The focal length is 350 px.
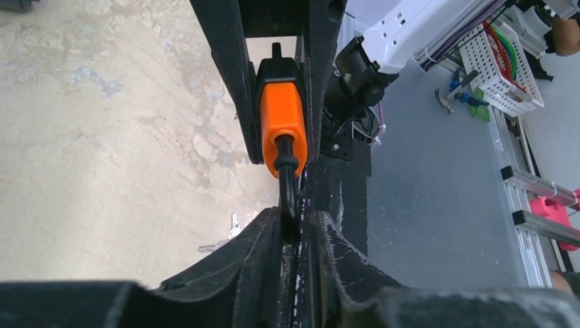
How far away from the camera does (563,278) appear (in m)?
0.769

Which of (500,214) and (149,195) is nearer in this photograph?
(149,195)

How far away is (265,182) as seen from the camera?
0.497m

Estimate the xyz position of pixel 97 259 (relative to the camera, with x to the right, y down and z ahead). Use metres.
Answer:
(-0.197, 0.098, 0.368)

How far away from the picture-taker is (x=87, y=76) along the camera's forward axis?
1.472ft

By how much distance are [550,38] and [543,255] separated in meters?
0.966

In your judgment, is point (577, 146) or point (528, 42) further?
point (577, 146)

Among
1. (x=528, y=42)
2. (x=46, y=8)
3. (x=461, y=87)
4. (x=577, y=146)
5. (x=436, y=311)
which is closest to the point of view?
(x=436, y=311)

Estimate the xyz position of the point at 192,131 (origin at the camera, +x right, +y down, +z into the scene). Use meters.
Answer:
(-0.131, -0.045, 0.480)

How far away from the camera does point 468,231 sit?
0.634 m

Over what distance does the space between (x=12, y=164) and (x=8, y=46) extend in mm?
153

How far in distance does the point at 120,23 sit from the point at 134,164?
0.222 m

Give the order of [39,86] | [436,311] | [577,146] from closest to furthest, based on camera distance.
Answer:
[436,311] → [39,86] → [577,146]

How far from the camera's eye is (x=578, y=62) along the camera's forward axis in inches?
90.87

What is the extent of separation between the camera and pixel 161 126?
0.464m

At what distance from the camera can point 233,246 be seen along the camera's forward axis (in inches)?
3.95

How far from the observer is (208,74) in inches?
20.99

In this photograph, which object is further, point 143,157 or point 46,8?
point 46,8

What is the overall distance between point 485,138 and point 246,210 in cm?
65.1

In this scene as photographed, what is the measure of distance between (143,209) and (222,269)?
360mm

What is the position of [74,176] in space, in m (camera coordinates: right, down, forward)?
(-0.235, 0.013, 0.392)

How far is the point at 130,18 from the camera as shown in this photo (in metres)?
0.516

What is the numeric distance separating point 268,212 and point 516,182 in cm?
82.1
